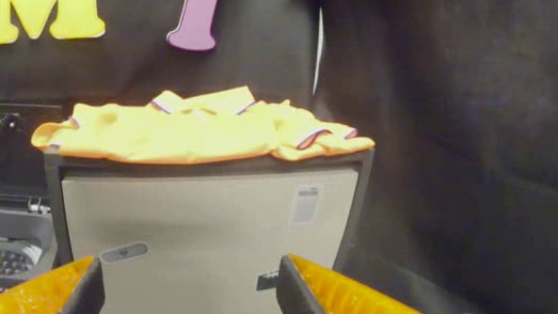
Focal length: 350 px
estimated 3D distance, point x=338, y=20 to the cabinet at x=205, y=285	865 mm
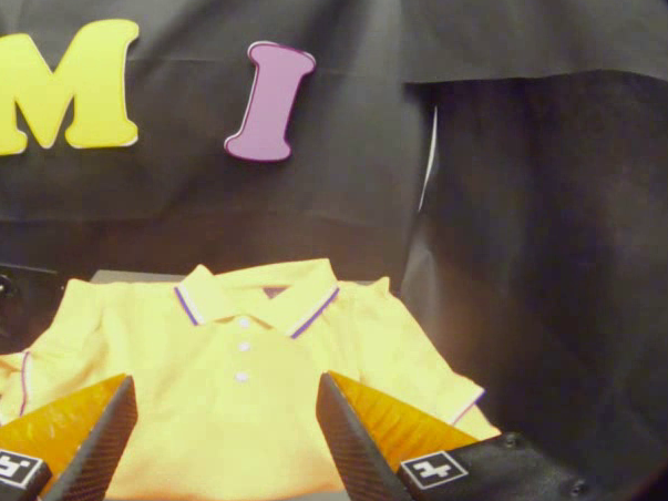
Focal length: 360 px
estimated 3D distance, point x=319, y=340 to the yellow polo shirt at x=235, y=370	92 mm
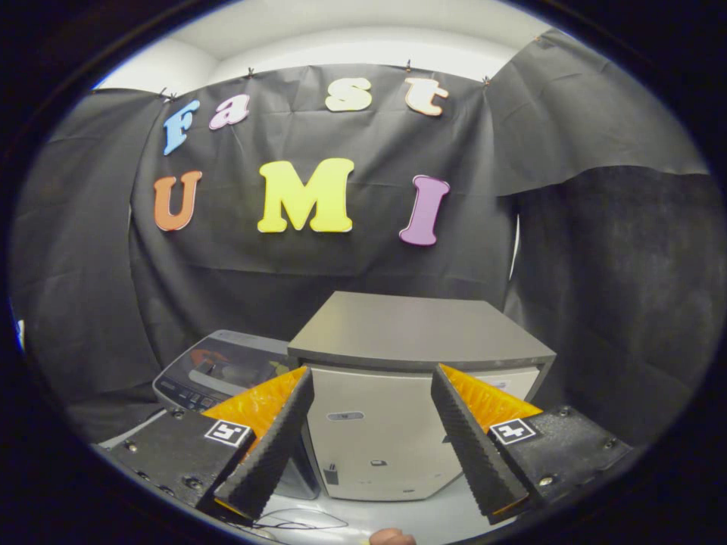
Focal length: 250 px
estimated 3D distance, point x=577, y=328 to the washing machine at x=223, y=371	997 mm
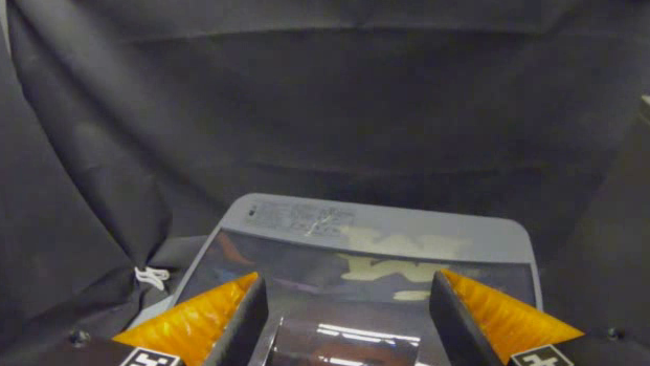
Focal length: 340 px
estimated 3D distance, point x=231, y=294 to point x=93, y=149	596 mm
